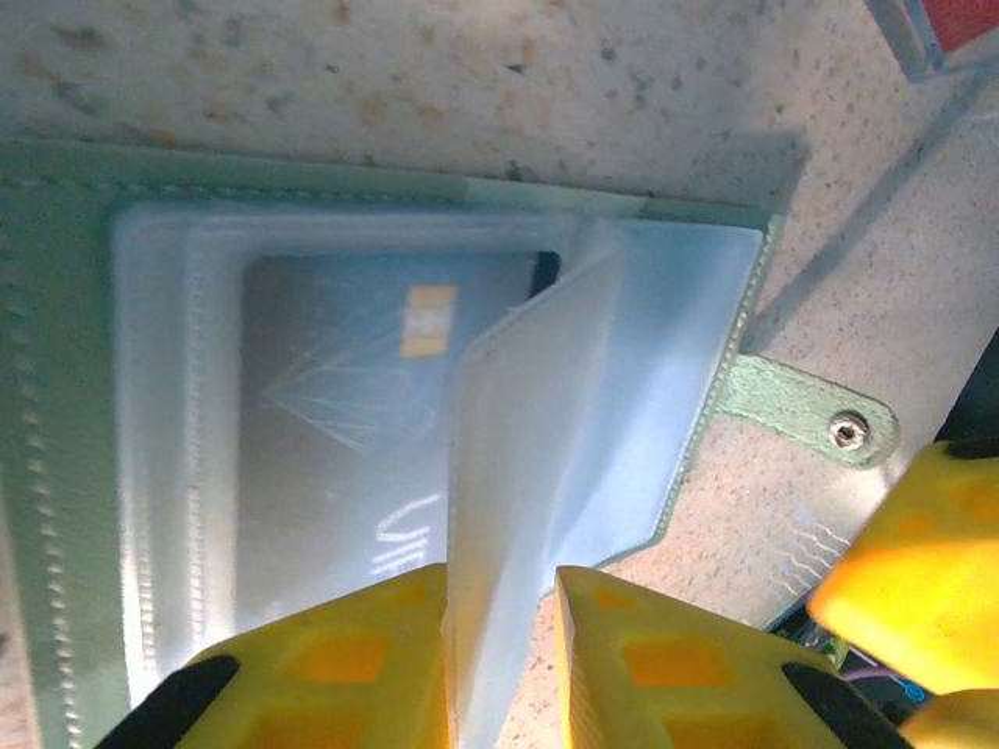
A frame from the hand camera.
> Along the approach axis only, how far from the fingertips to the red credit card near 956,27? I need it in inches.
5 in.
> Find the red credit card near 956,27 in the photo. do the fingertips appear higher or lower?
Lower.
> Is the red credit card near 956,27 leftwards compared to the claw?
No.
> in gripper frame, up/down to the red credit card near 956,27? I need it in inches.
3 in up.
